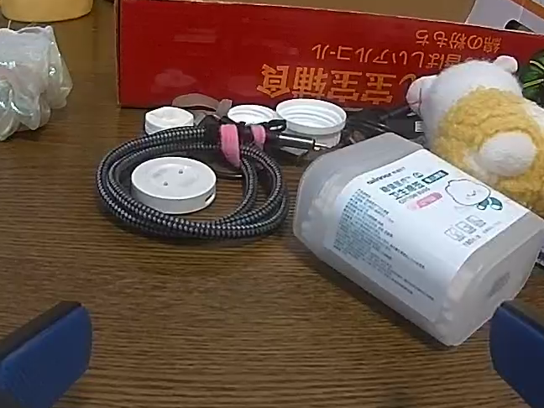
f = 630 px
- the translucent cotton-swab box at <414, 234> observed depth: 21.6cm
